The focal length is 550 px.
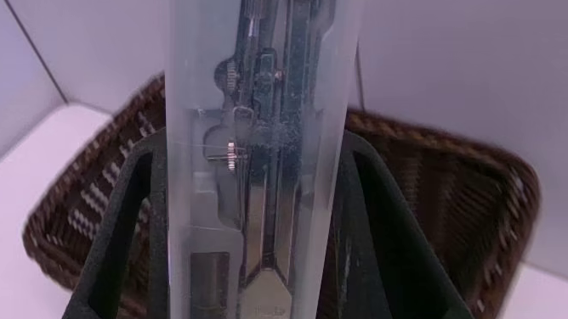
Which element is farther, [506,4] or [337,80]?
[506,4]

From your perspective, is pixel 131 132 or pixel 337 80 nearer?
pixel 337 80

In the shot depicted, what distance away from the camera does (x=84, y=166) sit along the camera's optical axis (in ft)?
1.328

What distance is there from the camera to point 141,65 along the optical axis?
495mm

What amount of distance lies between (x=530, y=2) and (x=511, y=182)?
0.104 metres

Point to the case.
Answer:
[264, 75]

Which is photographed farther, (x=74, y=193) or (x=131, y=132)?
(x=131, y=132)

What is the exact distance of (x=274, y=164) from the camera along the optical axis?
0.115 meters

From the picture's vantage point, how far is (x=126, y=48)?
489 mm

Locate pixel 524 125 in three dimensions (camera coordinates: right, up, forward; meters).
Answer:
(0.131, 0.018, 0.330)

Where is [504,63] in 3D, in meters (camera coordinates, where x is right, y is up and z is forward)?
(0.112, 0.050, 0.307)

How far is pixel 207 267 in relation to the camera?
0.123 metres

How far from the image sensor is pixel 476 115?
1.123ft

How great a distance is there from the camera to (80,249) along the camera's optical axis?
39.9 centimetres

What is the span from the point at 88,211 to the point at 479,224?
0.276 metres

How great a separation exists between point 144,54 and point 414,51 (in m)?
0.247

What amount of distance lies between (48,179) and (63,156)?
3.3 cm

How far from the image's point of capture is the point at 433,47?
32.4 centimetres
